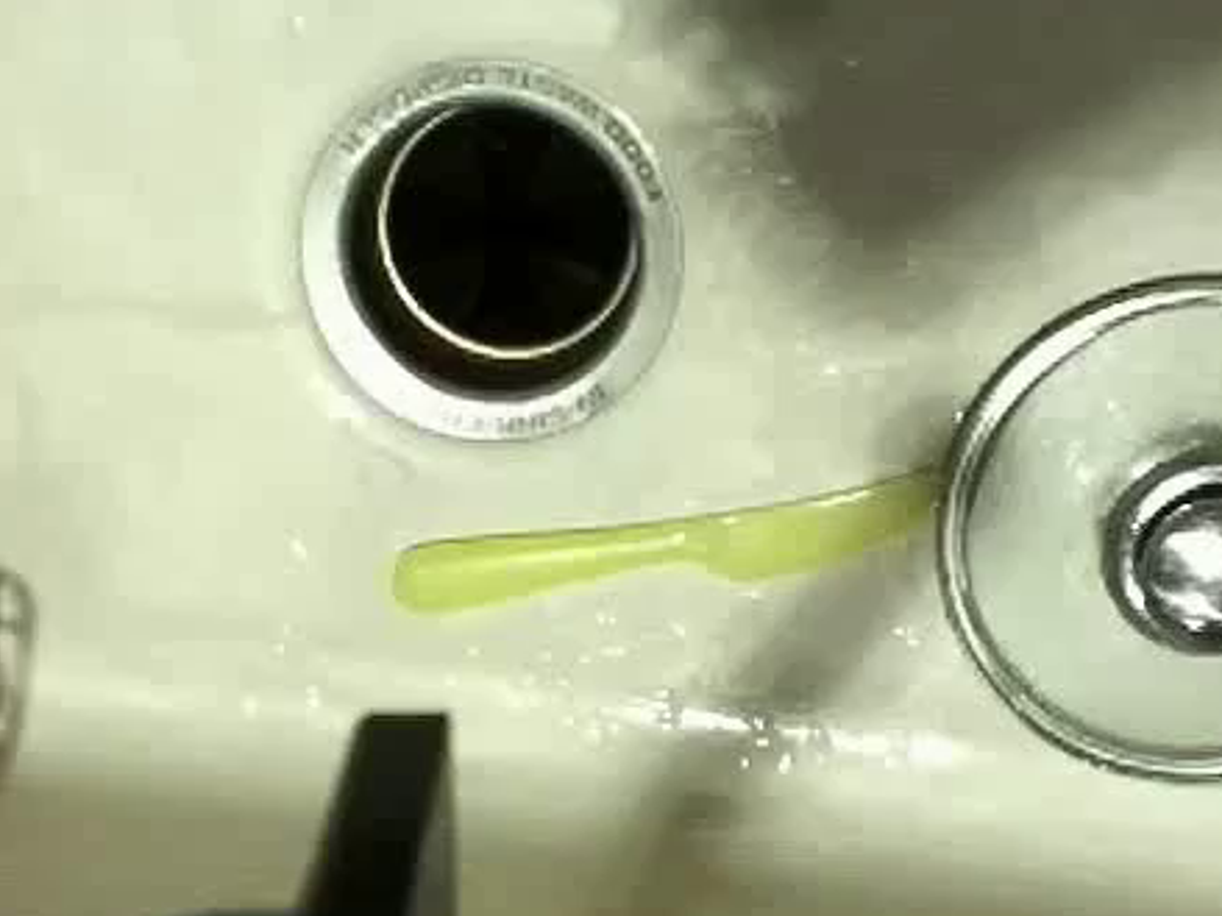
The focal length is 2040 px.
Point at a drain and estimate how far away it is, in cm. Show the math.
Position in the image: (491, 243)
Endpoints: (489, 62), (489, 438)
Size in pixels = 438 - 62 = 376 px
Actual size ≈ 11.0 cm
Depth = focal length · actual size / size in pixels = 2040 · 11.0 / 376 = 59.7 cm
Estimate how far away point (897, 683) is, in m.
0.629
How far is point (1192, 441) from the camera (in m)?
0.587
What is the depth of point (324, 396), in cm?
62.0
